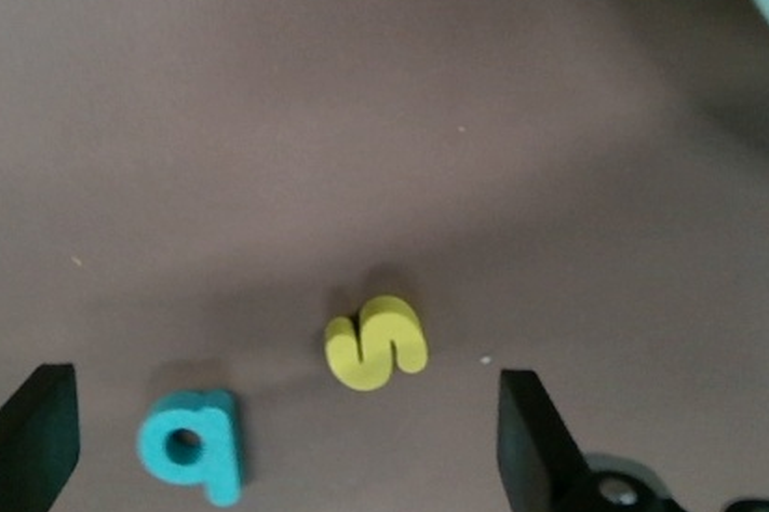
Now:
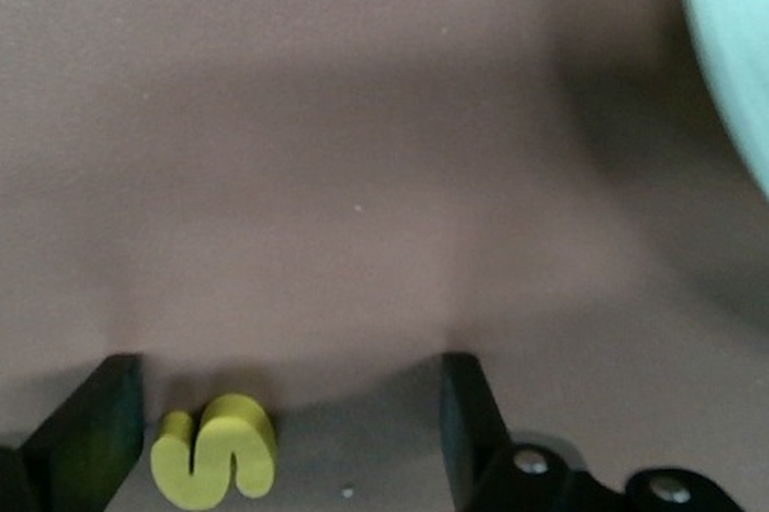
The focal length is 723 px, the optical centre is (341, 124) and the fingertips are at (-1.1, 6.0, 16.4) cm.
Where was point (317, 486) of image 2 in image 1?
[462, 356]
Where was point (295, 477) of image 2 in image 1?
[443, 350]
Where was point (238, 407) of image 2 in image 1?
[389, 304]
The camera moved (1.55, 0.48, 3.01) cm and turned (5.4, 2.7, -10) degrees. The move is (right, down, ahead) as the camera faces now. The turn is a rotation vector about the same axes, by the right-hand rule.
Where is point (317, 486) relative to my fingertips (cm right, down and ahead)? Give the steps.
Same point in image 1: (462, 356)
Lens distortion: small
Without the rotation = (462, 356) rotated by (-5.4, -2.7, 10) degrees = (382, 447)
Disparity in x = 382 - 317 = 65 px
Pixels from centre = 382 - 341 = 41 px
Depth = (focal length · move right - pixels from centre · move ahead) / disparity = (723 · 1.55 - 41 · 3.01) / 65 = (1120.65 - 123.41) / 65 = 997.24 / 65 = 15.3 cm
Right of the camera = (x - centre x) · depth / focal length = (317 - 341) · 15.3 / 723 = -0.5 cm
Down from the camera = (y - centre y) · depth / focal length = (486 - 124) · 15.3 / 723 = 7.7 cm
From the fingertips = (right, down, depth) - fingertips = (-0.5, 7.7, 15.3) - (-1.1, 6.0, 16.4) = (0.6, 1.7, -1.1) cm
Between the fingers? maybe
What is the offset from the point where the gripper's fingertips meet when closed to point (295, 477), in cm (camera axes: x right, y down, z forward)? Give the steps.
Same point in image 1: (443, 350)
Lens distortion: small
Without the rotation = (443, 350) rotated by (-5.4, -2.7, 10) degrees = (364, 438)
Disparity in x = 364 - 295 = 69 px
Pixels from centre = 364 - 341 = 23 px
Depth = (focal length · move right - pixels from centre · move ahead) / disparity = (723 · 1.55 - 23 · 3.01) / 69 = (1120.65 - 69.23) / 69 = 1051.42 / 69 = 15.2 cm
Right of the camera = (x - centre x) · depth / focal length = (295 - 341) · 15.2 / 723 = -1.0 cm
Down from the camera = (y - centre y) · depth / focal length = (477 - 124) · 15.2 / 723 = 7.4 cm
From the fingertips = (right, down, depth) - fingertips = (-1.0, 7.4, 15.2) - (-1.1, 6.0, 16.4) = (0.1, 1.4, -1.2) cm
Between the fingers? maybe
